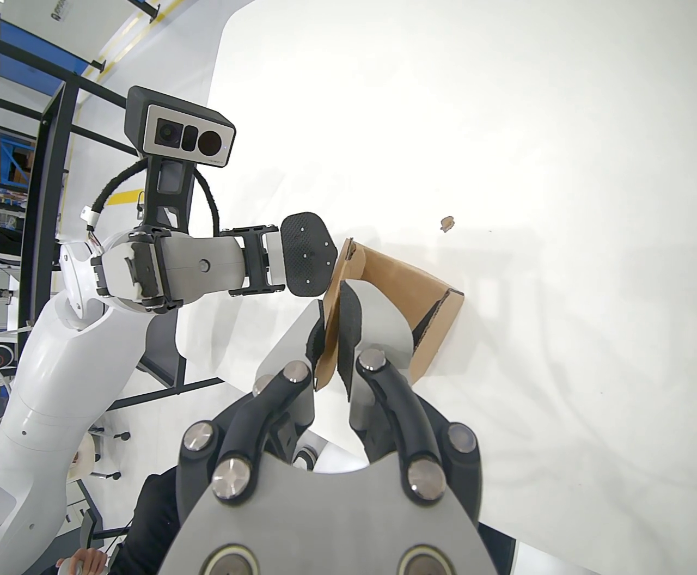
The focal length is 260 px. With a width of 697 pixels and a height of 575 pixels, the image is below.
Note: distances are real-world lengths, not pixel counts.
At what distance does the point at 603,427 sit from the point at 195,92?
2119 mm

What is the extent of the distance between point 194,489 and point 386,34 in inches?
16.01

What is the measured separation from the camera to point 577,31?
0.185 meters

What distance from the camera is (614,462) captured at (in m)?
0.163

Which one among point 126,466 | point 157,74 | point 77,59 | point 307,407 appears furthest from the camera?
point 77,59

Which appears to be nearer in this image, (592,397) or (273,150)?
(592,397)

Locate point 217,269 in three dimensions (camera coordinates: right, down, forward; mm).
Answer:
(-86, -11, 182)

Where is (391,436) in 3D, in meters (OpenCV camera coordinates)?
(0.013, 0.039, 0.068)

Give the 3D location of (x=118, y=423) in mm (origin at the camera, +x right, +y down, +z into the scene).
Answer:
(-1393, 862, 1581)

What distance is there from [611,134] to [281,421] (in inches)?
11.22

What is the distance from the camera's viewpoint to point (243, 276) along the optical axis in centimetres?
19.9

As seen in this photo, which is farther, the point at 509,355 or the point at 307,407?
the point at 509,355

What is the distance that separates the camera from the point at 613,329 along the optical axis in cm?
17.1

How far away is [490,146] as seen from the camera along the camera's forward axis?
22.0 centimetres

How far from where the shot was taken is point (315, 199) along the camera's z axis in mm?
314

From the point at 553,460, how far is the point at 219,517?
241 millimetres

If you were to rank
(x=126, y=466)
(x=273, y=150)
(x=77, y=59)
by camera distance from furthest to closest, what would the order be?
(x=77, y=59) → (x=126, y=466) → (x=273, y=150)

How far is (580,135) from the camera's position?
0.608ft

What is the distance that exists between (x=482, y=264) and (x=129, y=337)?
0.343 metres

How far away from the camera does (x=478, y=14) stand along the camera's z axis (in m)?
0.228

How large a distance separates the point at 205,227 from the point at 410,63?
0.357m

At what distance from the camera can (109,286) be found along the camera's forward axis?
134 millimetres

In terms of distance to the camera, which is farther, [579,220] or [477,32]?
[477,32]
